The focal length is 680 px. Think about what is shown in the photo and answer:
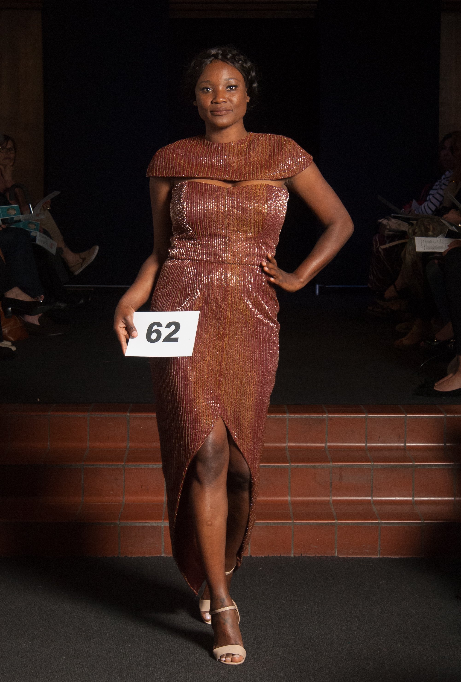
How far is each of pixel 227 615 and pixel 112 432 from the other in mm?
1121

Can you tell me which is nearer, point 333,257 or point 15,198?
point 333,257

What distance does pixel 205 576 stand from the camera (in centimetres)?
184

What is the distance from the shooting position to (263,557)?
2.48 m

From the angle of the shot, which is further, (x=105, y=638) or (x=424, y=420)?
(x=424, y=420)

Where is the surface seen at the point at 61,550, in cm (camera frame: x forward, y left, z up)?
(249, 62, -77)

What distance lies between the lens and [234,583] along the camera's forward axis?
89.0 inches

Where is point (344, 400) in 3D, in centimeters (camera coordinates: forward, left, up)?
(301, -51, -27)

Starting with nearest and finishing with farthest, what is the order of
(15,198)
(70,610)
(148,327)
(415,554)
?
(148,327)
(70,610)
(415,554)
(15,198)

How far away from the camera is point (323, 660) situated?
5.89 ft

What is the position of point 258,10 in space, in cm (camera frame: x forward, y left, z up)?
(750, -31, 364)

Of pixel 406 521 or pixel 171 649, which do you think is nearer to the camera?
pixel 171 649

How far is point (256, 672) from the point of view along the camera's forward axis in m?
1.75

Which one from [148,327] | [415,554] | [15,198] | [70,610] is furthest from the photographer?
[15,198]

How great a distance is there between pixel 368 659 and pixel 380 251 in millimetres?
3759

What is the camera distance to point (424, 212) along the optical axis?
16.3ft

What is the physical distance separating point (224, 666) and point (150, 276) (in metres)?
1.09

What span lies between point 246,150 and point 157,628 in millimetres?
1387

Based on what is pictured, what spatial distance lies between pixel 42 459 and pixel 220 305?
4.08 feet

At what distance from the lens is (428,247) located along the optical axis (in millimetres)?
3766

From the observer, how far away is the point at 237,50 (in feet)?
6.22

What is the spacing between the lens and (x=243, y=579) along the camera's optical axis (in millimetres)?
2297

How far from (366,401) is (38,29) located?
6.48 metres
